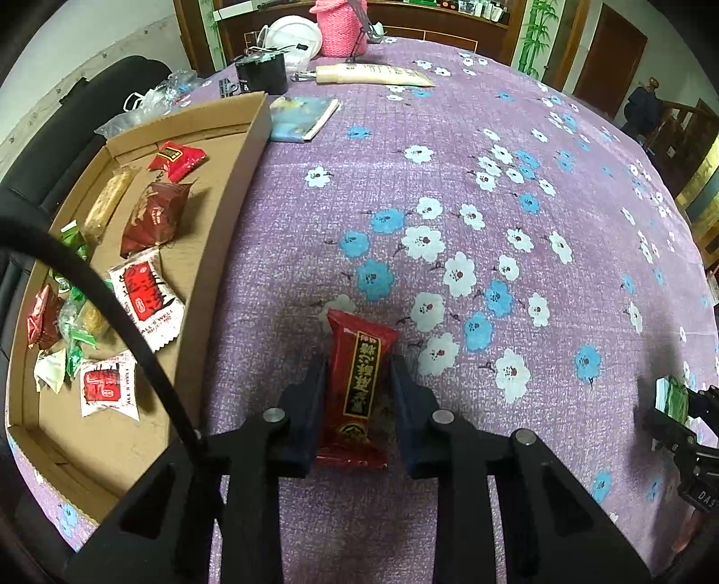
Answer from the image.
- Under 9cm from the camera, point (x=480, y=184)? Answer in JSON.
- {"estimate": false}
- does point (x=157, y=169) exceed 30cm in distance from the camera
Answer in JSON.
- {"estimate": false}
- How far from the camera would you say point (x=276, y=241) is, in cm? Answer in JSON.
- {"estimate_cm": 15.5}
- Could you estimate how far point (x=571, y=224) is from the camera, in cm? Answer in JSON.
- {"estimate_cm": 17.0}
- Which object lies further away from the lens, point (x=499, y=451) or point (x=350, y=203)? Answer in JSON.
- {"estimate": "point (x=350, y=203)"}
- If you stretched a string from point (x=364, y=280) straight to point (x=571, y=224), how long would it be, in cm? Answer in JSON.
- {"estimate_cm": 18.1}
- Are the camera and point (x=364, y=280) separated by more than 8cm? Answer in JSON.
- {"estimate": true}
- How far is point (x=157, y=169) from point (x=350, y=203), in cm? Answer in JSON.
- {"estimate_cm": 18.2}
